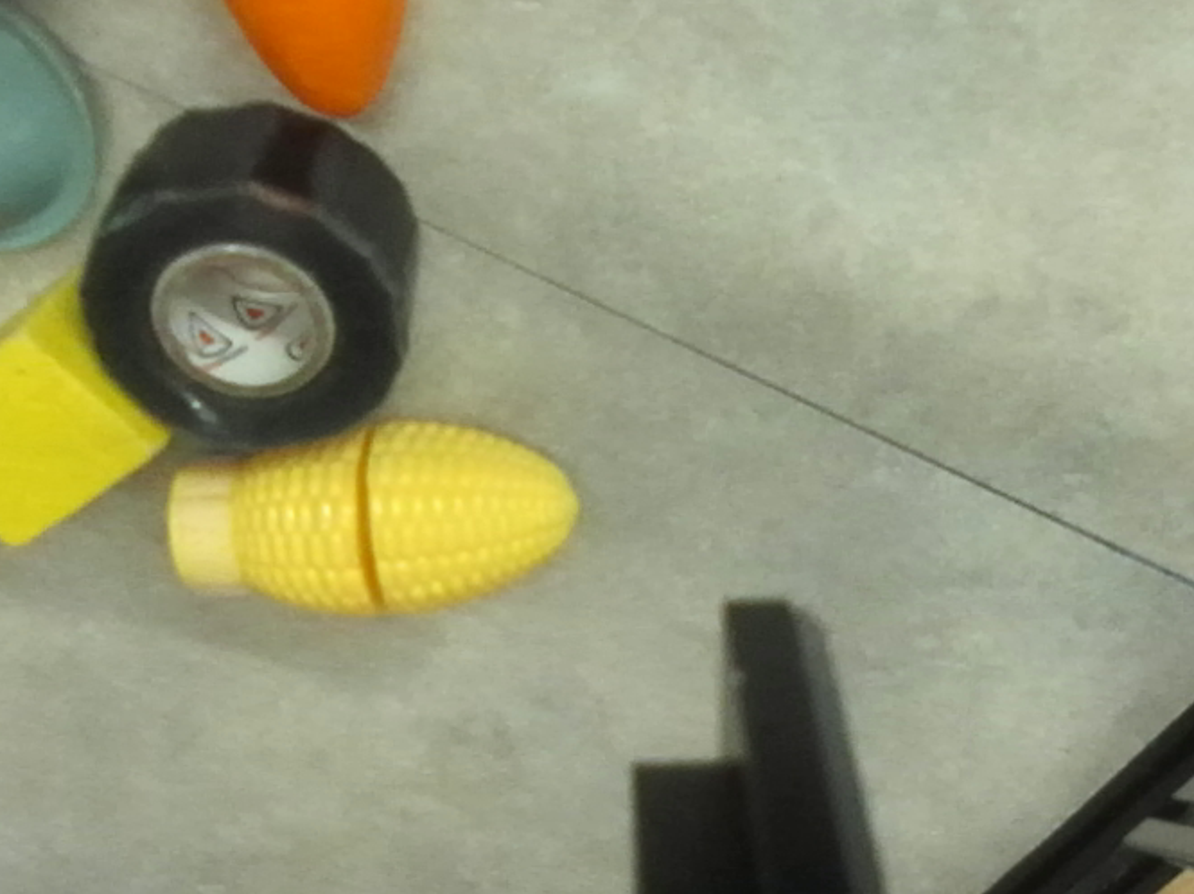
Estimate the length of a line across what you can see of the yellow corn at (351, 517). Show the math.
True size ≈ 8.0 cm
Edges: (167, 517), (579, 517)
Size in pixels = 579 − 167 = 412 px
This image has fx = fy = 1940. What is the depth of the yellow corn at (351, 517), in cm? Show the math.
Depth = focal length × true size / size in pixels = 1940 × 8.0 / 412 = 37.7 cm
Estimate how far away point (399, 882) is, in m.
0.496
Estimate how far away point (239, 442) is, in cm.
35.8
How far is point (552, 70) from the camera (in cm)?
33.7
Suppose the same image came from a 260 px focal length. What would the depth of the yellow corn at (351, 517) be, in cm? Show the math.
Depth = focal length × true size / size in pixels = 260 × 8.0 / 412 = 5.0 cm
